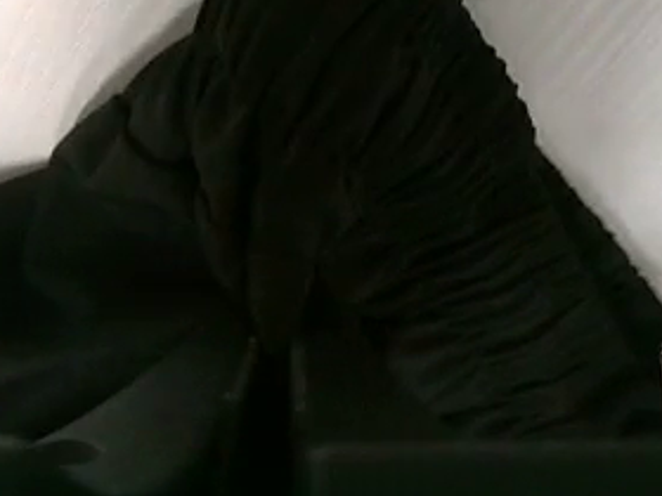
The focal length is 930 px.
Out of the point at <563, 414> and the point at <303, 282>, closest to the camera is the point at <303, 282>.
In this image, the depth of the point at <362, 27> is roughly 0.14 meters.
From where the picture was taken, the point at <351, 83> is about 0.14 meters away.
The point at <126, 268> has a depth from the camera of 0.15 meters.
